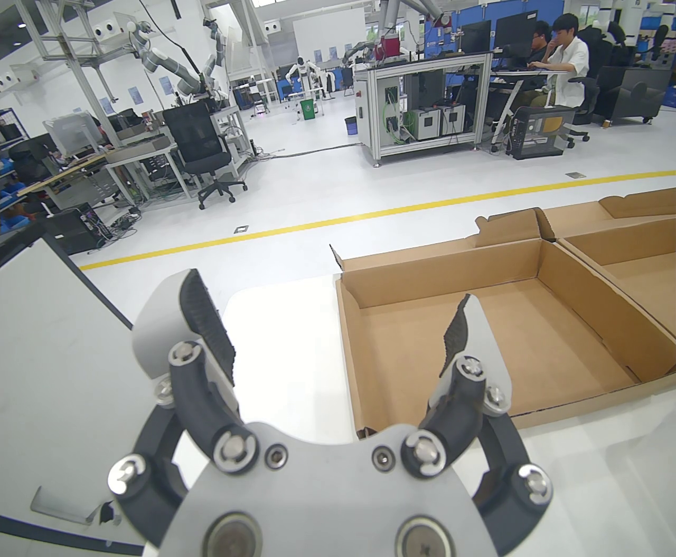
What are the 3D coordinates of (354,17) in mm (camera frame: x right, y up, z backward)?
(496, 5299, -4708)

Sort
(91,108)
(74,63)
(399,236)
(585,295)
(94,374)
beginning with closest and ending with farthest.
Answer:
(585,295) → (94,374) → (399,236) → (74,63) → (91,108)

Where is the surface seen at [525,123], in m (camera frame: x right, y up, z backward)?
(1.940, 1.570, -2.351)

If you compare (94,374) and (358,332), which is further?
(94,374)

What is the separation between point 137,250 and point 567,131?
4496 mm

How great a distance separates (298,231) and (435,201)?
46.58 inches

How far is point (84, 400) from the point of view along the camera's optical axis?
0.400 m

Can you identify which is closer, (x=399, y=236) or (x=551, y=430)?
(x=551, y=430)

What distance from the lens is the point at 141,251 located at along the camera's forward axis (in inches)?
92.66

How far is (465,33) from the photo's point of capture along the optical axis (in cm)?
256.0

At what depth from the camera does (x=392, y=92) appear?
2.649 meters

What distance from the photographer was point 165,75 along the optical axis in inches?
128.44

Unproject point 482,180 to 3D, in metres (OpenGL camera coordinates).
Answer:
(1.411, 0.940, -2.268)

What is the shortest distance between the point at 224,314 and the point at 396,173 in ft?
8.754

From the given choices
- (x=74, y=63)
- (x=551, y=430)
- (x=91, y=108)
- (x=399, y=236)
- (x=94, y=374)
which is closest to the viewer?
(x=551, y=430)

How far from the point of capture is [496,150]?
2760 millimetres

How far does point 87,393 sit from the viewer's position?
1.337 feet

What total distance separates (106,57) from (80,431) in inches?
201.96

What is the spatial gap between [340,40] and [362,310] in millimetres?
6940

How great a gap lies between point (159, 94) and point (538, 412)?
4987 millimetres

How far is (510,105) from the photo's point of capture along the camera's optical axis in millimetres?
2561

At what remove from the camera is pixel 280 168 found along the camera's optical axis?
3.507 m
